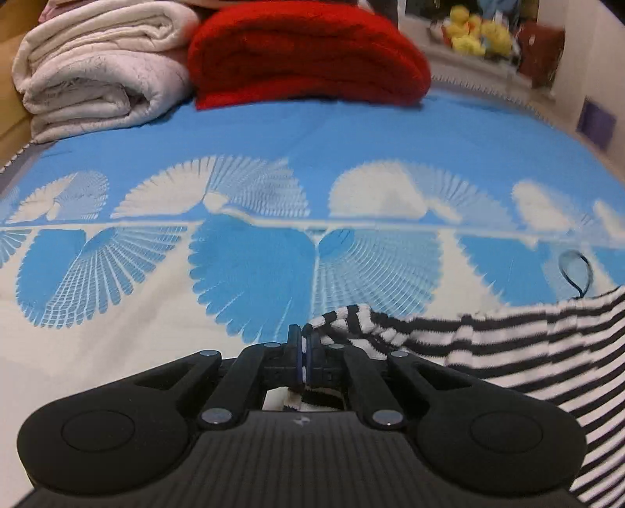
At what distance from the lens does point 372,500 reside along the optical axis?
0.04m

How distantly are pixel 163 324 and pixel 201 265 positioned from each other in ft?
0.20

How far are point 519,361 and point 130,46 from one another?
2.539 ft

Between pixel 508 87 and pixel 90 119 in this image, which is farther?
pixel 508 87

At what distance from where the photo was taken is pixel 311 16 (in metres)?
0.38

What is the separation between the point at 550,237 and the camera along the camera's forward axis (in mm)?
285

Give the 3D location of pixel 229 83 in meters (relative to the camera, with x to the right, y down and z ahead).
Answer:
(-0.155, -0.358, 0.492)

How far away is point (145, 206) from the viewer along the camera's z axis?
0.29 meters

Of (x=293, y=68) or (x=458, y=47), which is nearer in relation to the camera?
(x=293, y=68)

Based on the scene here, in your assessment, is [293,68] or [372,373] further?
[293,68]

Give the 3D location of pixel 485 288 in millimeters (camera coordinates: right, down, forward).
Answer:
(164, 26, 225)

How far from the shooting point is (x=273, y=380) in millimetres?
94

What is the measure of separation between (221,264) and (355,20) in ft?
1.66

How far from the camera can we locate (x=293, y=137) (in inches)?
16.17

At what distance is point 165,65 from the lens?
1.430 feet

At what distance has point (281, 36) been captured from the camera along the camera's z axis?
0.41 metres

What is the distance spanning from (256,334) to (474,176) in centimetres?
38.8
